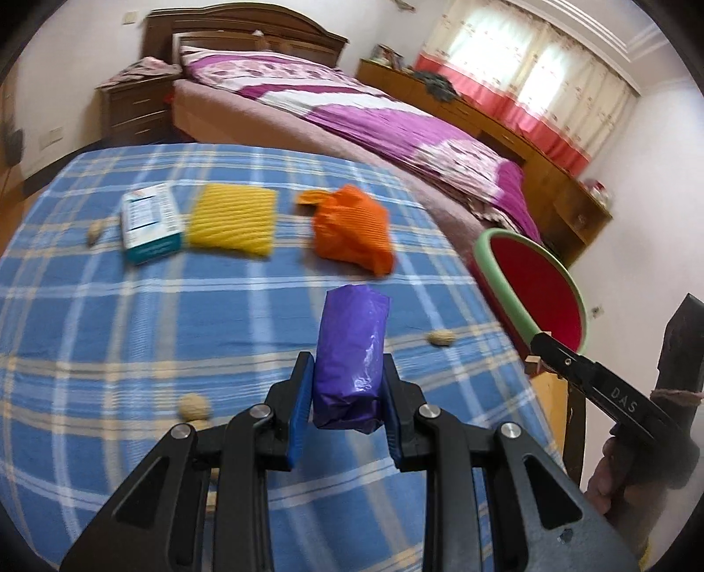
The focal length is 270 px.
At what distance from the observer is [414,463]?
0.066 meters

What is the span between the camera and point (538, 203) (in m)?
2.165

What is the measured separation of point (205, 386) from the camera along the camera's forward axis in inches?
5.42

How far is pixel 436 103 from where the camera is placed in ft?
7.799

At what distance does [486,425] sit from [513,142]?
3082mm

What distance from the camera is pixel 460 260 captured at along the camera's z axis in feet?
1.075

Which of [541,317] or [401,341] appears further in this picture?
[541,317]

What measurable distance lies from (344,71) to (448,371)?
3.476 meters

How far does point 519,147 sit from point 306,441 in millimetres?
3171

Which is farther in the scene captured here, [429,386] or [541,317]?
[541,317]

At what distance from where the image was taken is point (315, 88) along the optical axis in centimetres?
124.0

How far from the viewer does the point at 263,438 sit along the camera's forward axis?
7.1 centimetres

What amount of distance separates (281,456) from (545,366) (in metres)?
0.195

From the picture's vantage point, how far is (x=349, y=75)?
100.14 inches

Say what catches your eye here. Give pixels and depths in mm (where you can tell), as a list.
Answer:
- yellow foam net (231,219)
- bed (374,115)
- orange foam net (352,229)
- plaid table (131,330): 137 mm
- bucket (484,255): 307 mm
- purple plastic packet (352,325): 121 mm

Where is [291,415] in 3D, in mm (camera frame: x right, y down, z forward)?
(-18, 39, 77)

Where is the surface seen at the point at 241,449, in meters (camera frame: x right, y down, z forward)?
(-0.029, 0.043, 0.060)

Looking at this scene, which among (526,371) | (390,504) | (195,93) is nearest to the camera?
(390,504)
